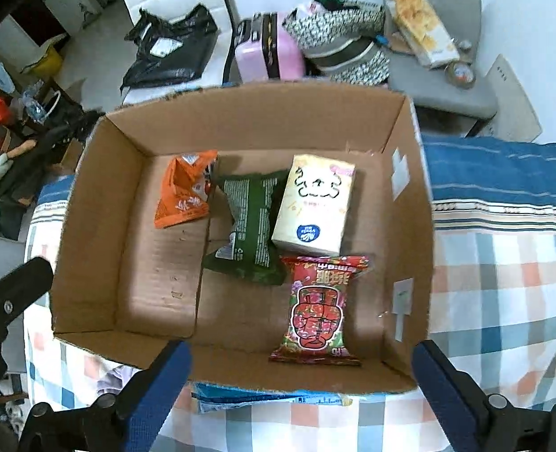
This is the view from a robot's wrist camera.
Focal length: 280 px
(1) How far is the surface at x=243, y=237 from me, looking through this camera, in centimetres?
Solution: 25.5
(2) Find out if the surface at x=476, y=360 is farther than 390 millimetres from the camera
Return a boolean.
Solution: False
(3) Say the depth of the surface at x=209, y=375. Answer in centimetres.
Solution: 17.2
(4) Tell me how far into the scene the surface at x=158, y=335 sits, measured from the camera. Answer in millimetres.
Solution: 278
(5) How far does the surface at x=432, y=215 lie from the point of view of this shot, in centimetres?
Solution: 17.3
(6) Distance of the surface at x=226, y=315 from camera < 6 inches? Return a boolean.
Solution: False
